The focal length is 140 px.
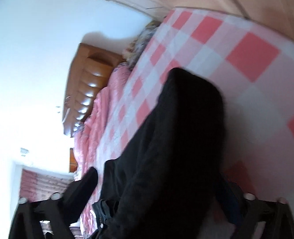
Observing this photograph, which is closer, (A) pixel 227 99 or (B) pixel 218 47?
(A) pixel 227 99

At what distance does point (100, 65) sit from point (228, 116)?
1664mm

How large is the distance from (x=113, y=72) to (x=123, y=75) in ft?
1.030

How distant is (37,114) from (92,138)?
1.619 meters

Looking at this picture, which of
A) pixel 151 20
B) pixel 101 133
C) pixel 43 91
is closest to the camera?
pixel 101 133

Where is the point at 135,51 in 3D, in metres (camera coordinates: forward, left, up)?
(1.378, 0.136, 0.758)

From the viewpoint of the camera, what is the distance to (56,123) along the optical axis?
7.315 ft

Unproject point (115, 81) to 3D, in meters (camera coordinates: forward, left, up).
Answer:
(1.344, 0.331, 0.392)

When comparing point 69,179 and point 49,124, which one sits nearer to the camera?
point 49,124

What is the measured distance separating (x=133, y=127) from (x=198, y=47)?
24.1 cm

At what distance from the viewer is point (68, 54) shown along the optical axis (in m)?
1.434

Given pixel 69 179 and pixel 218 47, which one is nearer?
pixel 218 47

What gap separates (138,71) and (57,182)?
497.7 cm

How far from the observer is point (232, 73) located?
13.2cm

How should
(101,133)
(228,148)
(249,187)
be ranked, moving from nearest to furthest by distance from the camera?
1. (249,187)
2. (228,148)
3. (101,133)

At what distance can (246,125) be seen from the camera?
0.109 m

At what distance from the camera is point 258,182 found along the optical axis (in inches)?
3.23

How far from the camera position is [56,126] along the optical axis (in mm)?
2293

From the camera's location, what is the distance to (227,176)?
0.114 metres

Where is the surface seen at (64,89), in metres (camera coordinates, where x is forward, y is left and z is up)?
(1.796, 1.279, 0.483)

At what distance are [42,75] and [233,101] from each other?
7.481 ft

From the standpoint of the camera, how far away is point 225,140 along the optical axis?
0.417 ft

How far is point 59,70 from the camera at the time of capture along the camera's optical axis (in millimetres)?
1561
